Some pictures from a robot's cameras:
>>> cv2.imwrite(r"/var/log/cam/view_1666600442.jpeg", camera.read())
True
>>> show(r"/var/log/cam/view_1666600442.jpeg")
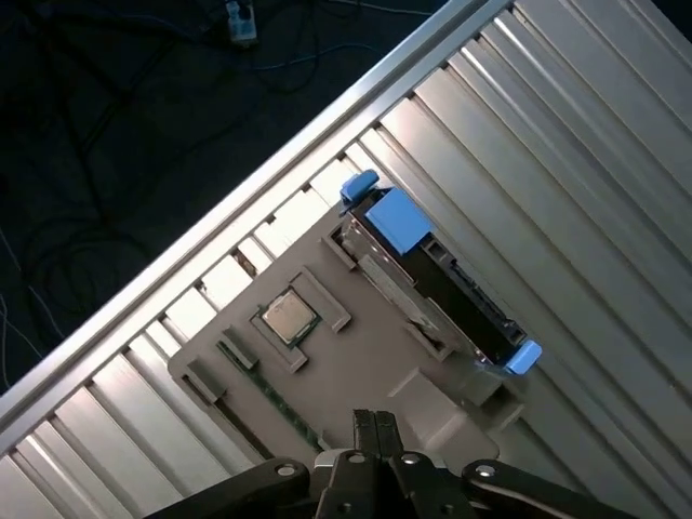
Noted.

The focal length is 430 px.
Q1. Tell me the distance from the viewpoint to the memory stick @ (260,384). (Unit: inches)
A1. 12.7 in

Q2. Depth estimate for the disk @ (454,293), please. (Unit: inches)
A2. 7.9 in

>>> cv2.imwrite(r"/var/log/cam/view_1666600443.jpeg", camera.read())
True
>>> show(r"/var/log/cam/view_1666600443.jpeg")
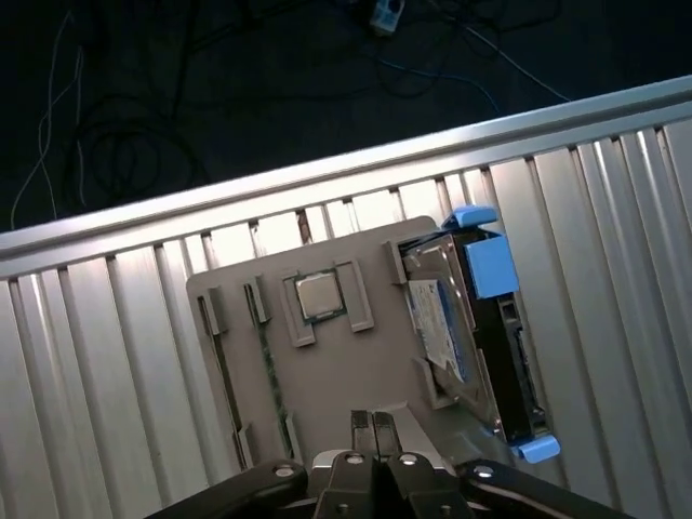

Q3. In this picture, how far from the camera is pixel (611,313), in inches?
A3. 14.1 in

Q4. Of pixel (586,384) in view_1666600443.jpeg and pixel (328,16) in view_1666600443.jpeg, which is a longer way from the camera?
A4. pixel (328,16) in view_1666600443.jpeg

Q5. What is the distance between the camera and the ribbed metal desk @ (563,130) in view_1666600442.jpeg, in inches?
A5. 14.4 in

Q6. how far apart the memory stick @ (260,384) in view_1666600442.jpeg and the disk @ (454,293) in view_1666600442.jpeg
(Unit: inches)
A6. 7.3 in

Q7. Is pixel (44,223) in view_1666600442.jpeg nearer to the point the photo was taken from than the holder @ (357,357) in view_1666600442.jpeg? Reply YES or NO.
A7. NO

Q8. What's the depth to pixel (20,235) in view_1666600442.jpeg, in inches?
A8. 45.5 in

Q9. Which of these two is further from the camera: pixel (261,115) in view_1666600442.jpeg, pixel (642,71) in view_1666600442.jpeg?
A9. pixel (261,115) in view_1666600442.jpeg

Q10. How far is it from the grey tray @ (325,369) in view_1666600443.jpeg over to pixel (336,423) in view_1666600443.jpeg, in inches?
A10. 1.7 in

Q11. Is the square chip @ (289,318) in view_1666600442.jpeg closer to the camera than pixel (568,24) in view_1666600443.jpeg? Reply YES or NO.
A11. YES

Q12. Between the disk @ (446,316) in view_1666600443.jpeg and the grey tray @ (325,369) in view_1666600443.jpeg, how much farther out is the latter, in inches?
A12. 4.1 in

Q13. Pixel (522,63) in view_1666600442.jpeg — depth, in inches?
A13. 14.4 in

